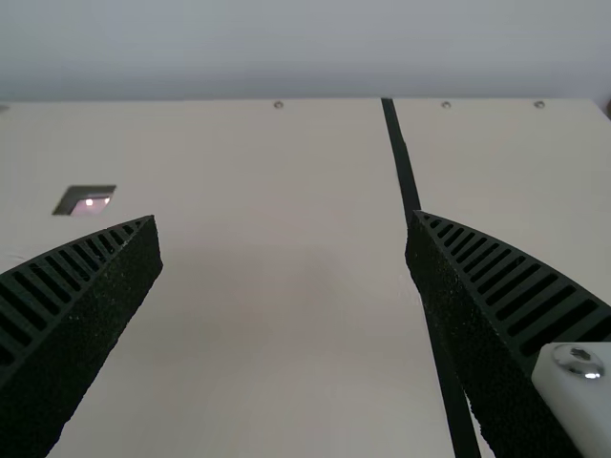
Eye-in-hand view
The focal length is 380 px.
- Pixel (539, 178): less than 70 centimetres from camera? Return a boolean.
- true
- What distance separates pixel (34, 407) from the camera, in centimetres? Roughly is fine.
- roughly 7 centimetres
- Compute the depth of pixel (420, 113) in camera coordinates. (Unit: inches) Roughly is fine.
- roughly 22 inches
